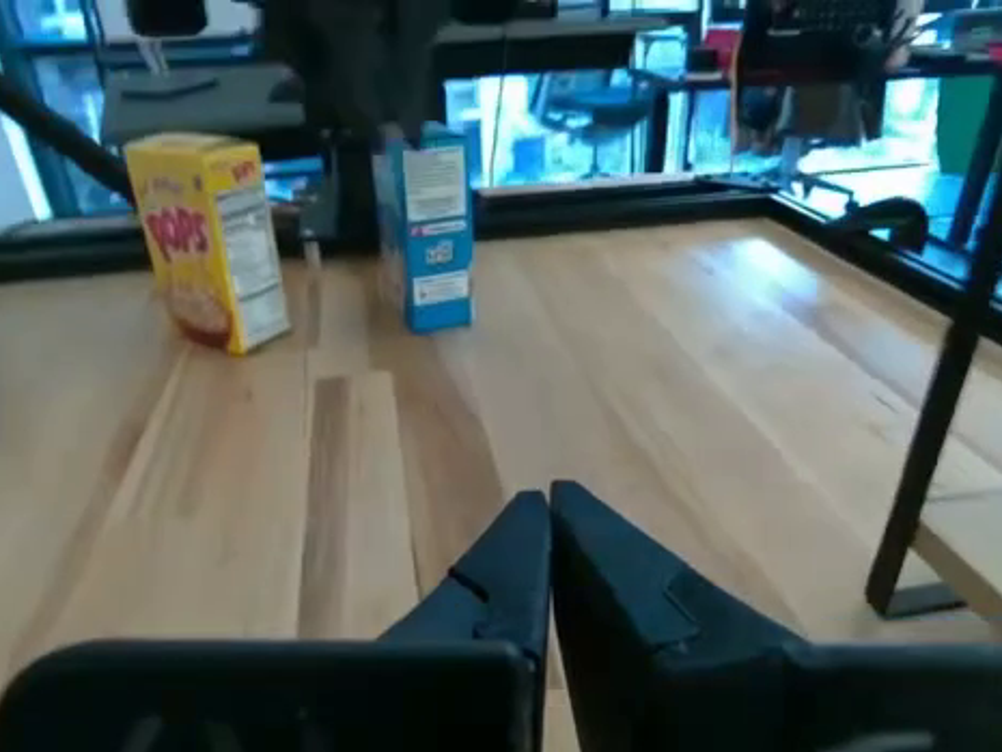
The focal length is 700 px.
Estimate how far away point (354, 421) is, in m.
0.37
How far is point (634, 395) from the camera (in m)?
0.38
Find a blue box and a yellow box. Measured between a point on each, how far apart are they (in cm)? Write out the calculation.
Blue box: at (416, 175), depth ≈ 41.0 cm
Yellow box: at (197, 171), depth ≈ 38.5 cm
Difference in the image plane ≈ 12.0 cm
Depth difference = 41.0 − 38.5 = 2.5 cm
Distance = √(difference in the image plane² + depth difference²) = √(12.0² + 2.5²) = 12.3 cm
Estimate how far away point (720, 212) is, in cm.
65.2
